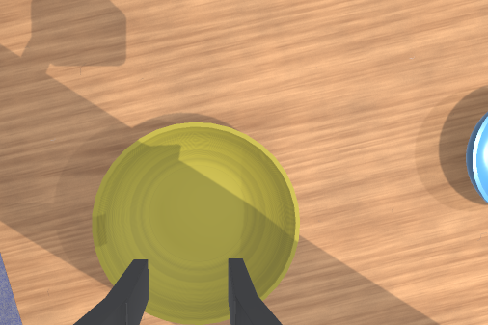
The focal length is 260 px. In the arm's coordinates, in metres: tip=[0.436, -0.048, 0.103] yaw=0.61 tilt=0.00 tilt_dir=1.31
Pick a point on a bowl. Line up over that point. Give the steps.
Bowl: pixel (196, 218)
Where the gripper would land: (197, 218)
Gap right in the picture ≈ -0.001 m
Gap up in the picture ≈ 0.001 m
Picture right, in the arm's axes = (cos(yaw), sin(yaw)) = (cos(0.61), sin(0.61)) = (0.820, 0.573)
Picture up, in the arm's axes = (-sin(yaw), cos(yaw)) = (-0.573, 0.820)
Move = gap right × picture right + gap up × picture up = -0.001 × (0.820, 0.573) + 0.001 × (-0.573, 0.820) = (-0.001, 0.000) m
Target = tip + move = (0.436, -0.048) + (-0.001, 0.000) = (0.435, -0.048) m
Distance to move = √((-0.001)² + 0.000²) = 0.001 m
Already lined up (within 0.02 m)? 0.001 < 0.02, so yes
